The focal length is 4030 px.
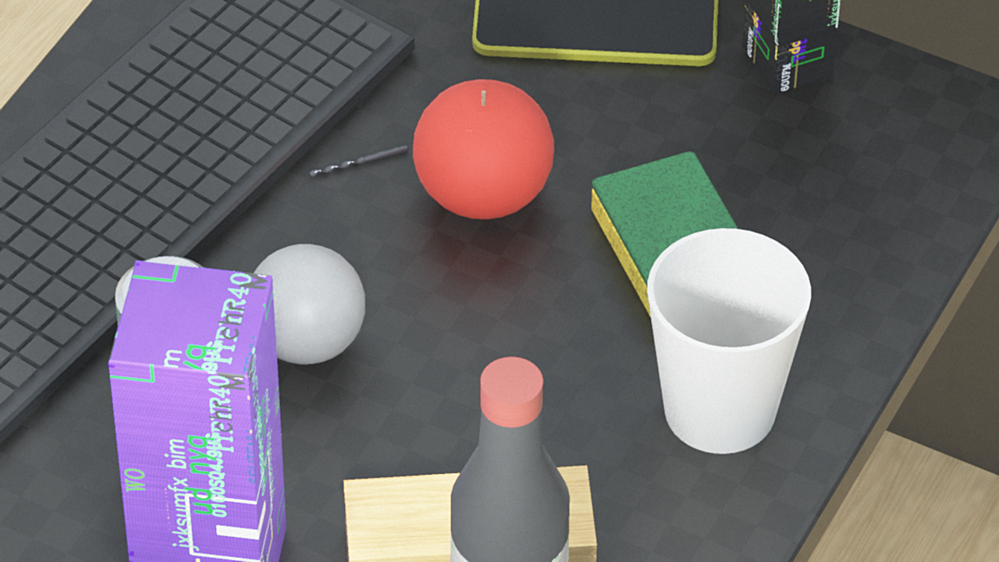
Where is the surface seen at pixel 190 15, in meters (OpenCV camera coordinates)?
(-0.184, -0.159, 2.407)

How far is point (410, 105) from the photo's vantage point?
2.383 meters

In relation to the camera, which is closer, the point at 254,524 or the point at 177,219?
the point at 254,524

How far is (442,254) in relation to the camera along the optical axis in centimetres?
230.6

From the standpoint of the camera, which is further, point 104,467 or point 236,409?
point 104,467

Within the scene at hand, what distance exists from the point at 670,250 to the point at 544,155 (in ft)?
0.476

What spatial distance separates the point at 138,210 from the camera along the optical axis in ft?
7.559

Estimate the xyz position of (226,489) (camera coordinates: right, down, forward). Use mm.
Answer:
(-138, 106, 2046)

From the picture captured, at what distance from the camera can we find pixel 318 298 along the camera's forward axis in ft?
7.233

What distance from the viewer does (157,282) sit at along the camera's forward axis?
201.5cm

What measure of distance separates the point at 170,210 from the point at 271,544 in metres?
0.264

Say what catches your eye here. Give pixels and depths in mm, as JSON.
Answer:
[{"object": "cup", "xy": [726, 311], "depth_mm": 2219}, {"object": "bottle", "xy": [510, 478], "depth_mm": 1976}]

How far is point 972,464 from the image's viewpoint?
301.2 cm

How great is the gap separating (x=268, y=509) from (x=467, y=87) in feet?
1.048

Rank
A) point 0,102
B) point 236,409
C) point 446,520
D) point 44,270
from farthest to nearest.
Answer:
point 0,102 → point 44,270 → point 446,520 → point 236,409

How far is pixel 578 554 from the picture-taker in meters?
2.122

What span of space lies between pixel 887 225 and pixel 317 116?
0.338 meters

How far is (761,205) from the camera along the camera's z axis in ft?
7.651
